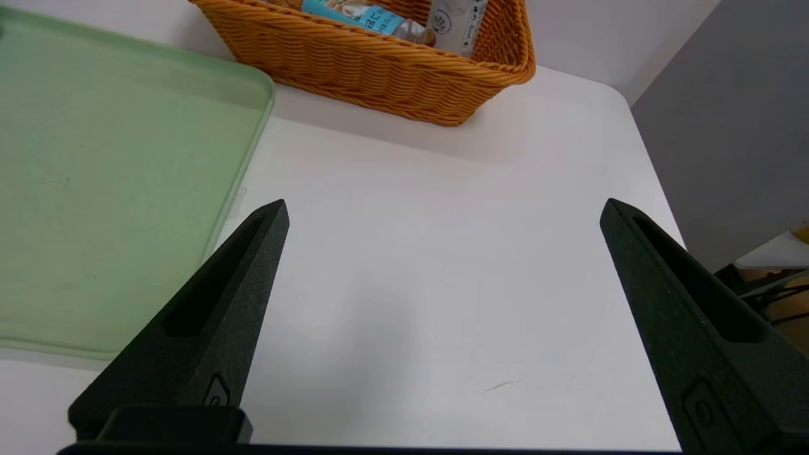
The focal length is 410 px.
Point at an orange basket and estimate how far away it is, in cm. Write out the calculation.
Location: (414, 81)
Edge pixels: (242, 62), (535, 62)
Apparent span = 535 - 242 = 293 px
Physical span ≈ 25.5 cm
Distance = focal length · physical span / apparent span = 410 · 25.5 / 293 = 35.7 cm
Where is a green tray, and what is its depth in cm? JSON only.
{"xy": [133, 115], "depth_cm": 31.6}
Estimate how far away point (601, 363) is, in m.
0.290
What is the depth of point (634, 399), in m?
0.280
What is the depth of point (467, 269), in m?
0.310
